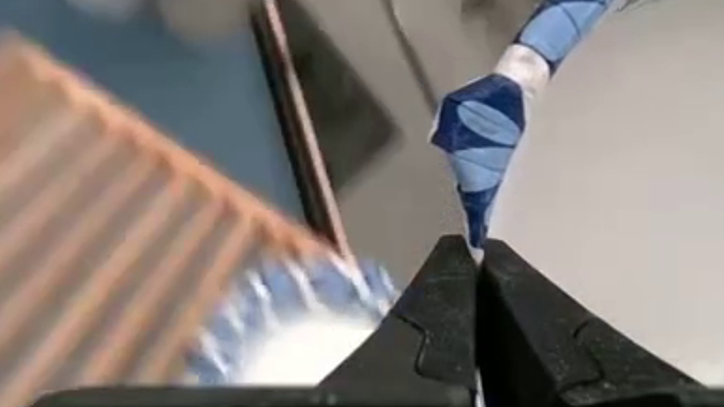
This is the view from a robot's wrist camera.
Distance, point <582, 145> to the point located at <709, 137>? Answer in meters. About 0.043 m.
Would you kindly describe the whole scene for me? Black gripper jaws reach in from the bottom and meet the tip of something with a blue-and-white pattern. To the left are a blurry brown slatted object and a white item with a blue patterned edge. The right side of the background is mostly plain pale grey.
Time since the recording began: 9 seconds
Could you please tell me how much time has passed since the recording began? 9 seconds have passed since the recording began.
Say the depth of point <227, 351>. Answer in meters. About 0.374 m.
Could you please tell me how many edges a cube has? Twelve edges
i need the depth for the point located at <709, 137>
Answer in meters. About 0.155 m.
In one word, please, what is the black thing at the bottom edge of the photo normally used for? Gripping
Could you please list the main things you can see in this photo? Black gripper, blue-and-white patterned items, brown slatted object
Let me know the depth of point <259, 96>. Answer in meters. About 0.687 m.
